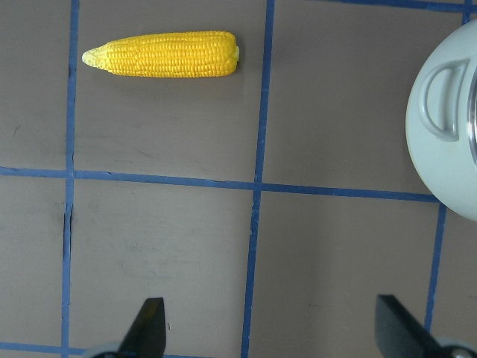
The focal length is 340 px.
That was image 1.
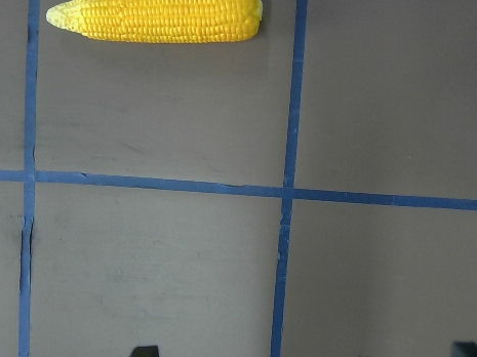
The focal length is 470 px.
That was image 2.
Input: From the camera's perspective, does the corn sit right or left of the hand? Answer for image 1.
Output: left
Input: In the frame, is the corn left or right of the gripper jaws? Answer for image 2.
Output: left
